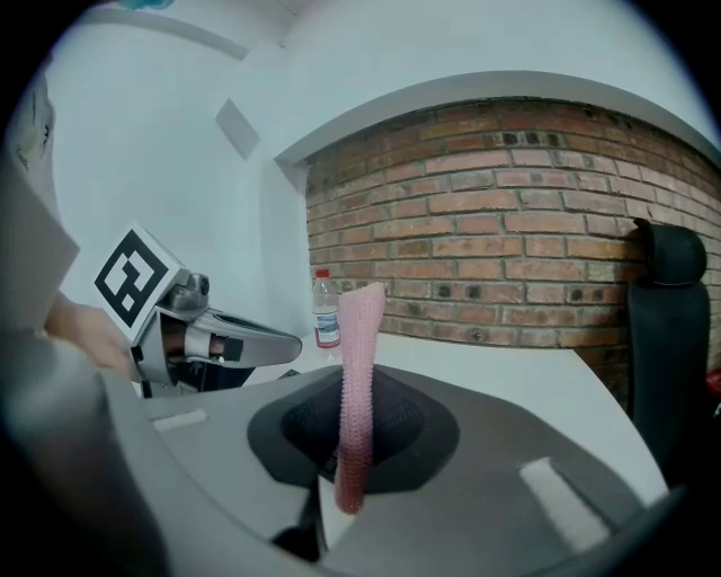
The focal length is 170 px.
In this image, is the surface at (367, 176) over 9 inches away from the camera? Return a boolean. True
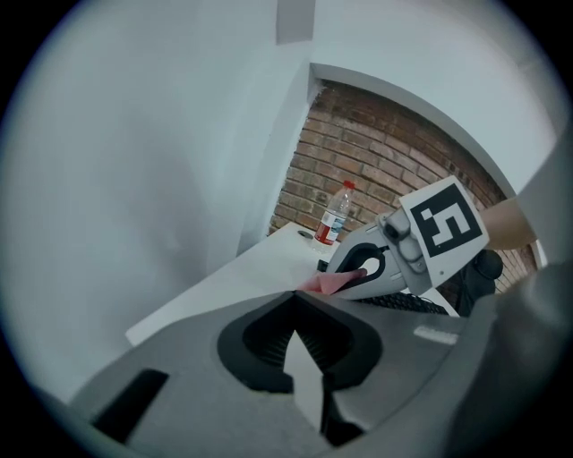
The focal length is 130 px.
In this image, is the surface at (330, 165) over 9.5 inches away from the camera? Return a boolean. True
